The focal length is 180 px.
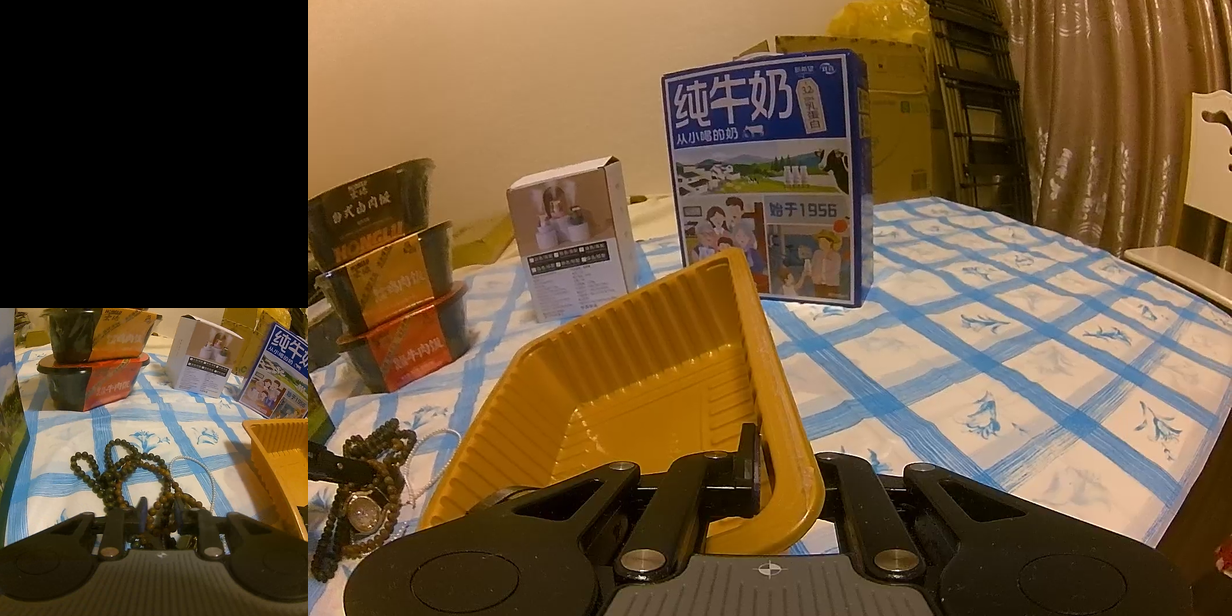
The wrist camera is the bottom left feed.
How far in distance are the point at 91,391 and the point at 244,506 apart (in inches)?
10.99

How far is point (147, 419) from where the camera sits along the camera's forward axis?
0.945 feet

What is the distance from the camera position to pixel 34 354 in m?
0.401

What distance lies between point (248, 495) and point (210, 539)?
0.194m

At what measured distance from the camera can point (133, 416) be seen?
28.4 cm

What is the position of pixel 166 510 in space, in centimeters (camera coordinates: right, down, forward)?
(1.2, 4.7, 16.6)

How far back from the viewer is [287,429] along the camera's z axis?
0.268 m

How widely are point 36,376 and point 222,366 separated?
0.445 meters

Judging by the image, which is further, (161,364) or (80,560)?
(161,364)

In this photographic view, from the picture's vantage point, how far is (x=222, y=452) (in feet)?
0.906

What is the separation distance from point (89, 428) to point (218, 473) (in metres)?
0.195

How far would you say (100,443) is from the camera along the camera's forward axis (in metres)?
0.226

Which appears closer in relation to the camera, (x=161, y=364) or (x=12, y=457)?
(x=12, y=457)

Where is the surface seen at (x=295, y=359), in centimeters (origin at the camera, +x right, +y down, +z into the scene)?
(38.1, -28.0, 30.1)

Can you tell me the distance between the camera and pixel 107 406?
0.943 ft

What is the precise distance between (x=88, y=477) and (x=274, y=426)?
0.310 meters

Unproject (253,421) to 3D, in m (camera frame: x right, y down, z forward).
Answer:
(0.168, -0.069, 0.259)

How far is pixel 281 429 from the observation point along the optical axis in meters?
0.266

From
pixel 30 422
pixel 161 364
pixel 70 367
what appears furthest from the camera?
pixel 161 364

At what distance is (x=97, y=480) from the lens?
18.6cm

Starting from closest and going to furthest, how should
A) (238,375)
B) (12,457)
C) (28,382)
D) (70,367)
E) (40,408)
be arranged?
(12,457) → (70,367) → (40,408) → (28,382) → (238,375)

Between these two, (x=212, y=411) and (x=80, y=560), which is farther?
(x=212, y=411)

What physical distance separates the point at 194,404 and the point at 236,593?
14.40 inches
